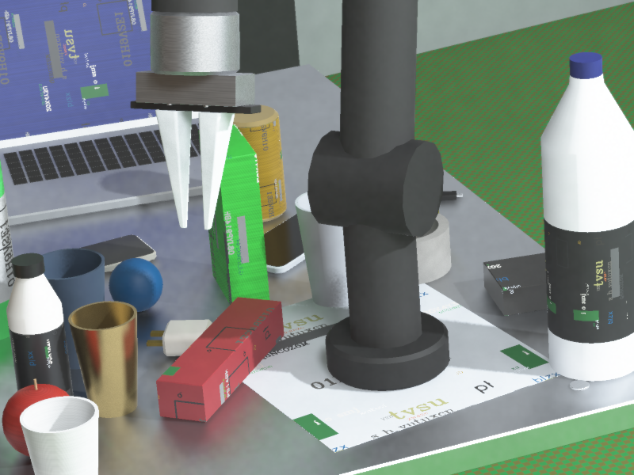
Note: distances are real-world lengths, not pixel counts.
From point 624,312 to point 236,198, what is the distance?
1.414 ft

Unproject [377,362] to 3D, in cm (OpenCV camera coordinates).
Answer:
(5.8, 11.9, 217.8)

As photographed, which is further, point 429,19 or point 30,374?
point 429,19

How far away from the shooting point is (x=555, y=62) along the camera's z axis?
5240mm

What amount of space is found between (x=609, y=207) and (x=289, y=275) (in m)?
0.467

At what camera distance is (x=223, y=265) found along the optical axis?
2.401 metres

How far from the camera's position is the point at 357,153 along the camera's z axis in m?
2.131

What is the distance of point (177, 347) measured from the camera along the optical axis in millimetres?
2286

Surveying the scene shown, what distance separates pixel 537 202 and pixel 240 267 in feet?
7.126

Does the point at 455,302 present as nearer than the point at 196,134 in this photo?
Yes

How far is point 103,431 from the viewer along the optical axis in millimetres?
2159

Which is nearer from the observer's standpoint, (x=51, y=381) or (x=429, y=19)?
(x=51, y=381)

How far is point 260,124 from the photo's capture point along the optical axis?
2556 mm

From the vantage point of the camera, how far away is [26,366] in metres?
2.157

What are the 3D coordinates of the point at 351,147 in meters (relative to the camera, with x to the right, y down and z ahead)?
(0.032, -0.084, 2.136)

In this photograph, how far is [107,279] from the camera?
2486 millimetres

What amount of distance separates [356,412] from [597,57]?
1.319 ft
